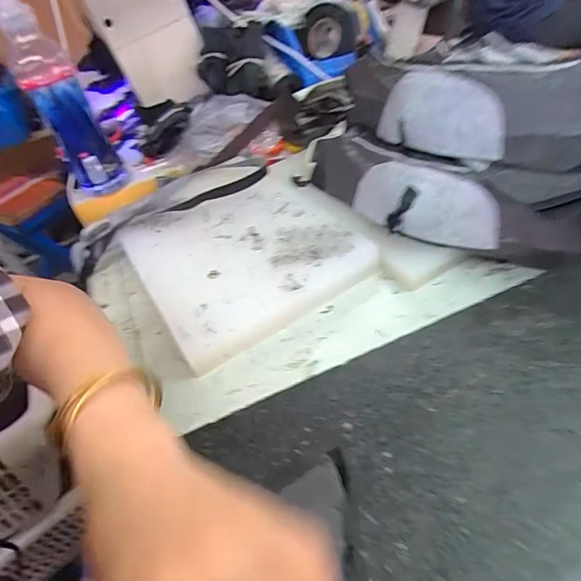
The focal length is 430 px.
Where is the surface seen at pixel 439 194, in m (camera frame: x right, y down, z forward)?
(0.128, -0.082, 0.364)

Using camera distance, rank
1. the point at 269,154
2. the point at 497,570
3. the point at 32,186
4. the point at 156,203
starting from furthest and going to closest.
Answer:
the point at 32,186
the point at 269,154
the point at 156,203
the point at 497,570

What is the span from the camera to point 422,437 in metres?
0.259

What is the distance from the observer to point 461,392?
0.900 feet

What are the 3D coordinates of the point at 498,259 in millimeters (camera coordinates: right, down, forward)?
(184, -27, 375)

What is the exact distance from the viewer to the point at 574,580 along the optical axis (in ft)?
0.625

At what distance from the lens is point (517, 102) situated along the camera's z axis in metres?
0.318

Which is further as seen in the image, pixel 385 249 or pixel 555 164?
pixel 385 249

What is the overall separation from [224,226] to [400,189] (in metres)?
0.189

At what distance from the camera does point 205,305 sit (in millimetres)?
379

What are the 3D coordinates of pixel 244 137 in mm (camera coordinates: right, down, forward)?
(-61, -206, 586)

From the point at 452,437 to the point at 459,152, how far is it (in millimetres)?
230

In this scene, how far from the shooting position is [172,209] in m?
0.503

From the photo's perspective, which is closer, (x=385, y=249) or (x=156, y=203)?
(x=385, y=249)

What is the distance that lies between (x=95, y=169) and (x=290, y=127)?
263mm

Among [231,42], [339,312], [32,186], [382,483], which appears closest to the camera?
[382,483]

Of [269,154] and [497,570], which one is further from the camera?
[269,154]

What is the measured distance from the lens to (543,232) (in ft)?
1.101

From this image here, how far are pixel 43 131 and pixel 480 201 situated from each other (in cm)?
128.0

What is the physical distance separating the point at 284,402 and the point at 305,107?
454 mm

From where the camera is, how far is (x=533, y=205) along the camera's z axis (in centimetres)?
32.0

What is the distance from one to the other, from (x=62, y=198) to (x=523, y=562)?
4.515 ft

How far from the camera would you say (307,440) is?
0.275 metres
